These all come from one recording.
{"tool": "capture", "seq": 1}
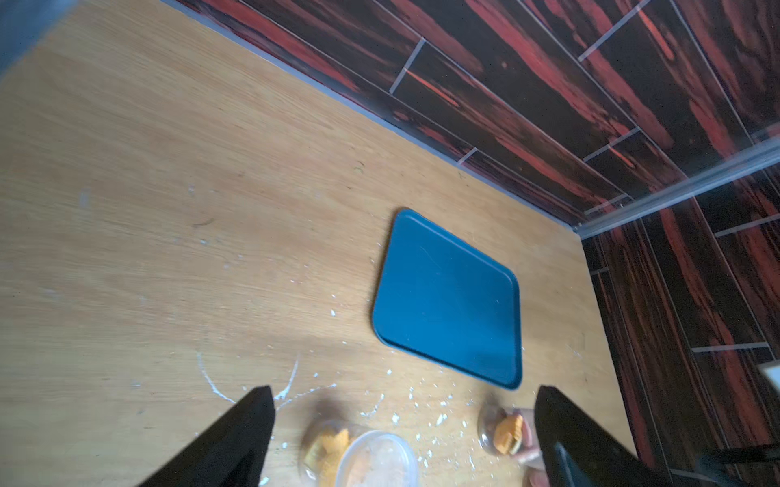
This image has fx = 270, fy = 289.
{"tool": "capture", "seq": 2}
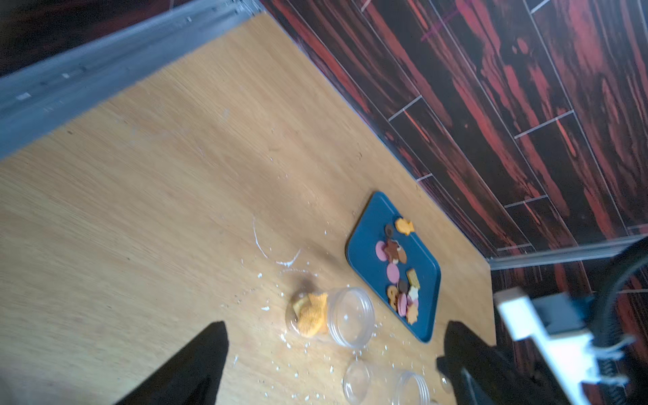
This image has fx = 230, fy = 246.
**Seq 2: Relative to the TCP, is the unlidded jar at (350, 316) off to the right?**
Yes

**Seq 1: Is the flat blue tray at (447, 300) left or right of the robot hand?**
The flat blue tray at (447, 300)? right.

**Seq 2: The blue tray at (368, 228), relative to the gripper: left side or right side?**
Right.

